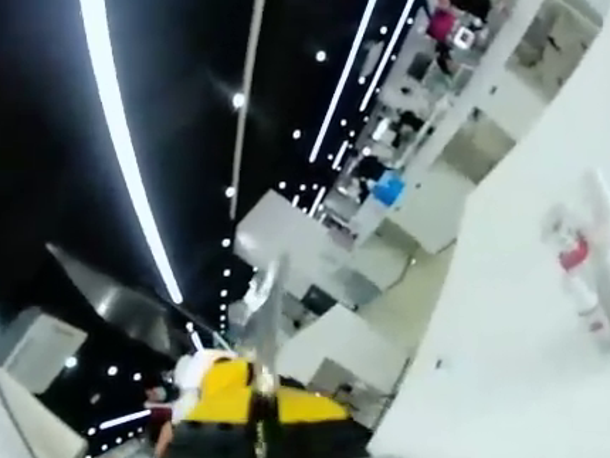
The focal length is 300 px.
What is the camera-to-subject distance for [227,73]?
8.905ft

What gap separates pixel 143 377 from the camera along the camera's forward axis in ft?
13.681

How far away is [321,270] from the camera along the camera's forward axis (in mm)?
4691

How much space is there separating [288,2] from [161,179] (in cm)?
251.6

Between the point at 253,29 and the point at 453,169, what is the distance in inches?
87.96

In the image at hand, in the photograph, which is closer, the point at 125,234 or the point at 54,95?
the point at 54,95

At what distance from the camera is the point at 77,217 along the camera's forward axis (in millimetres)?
2051

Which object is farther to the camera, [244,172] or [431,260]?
[244,172]

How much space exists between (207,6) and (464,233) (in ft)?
8.355

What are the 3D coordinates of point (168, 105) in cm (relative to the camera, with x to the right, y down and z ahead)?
(-120.3, -116.6, 234.8)

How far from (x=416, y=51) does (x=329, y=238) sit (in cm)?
386.3

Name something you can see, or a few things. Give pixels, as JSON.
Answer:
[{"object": "bottles", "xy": [596, 275]}]

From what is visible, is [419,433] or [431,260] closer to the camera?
[419,433]

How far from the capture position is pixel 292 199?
5.479 meters

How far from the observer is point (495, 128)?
3326mm

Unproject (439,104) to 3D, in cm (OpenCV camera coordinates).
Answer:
(239.4, -220.2, 451.6)

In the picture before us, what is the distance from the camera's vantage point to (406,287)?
3338 mm

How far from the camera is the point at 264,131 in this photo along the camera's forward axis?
4.078 meters
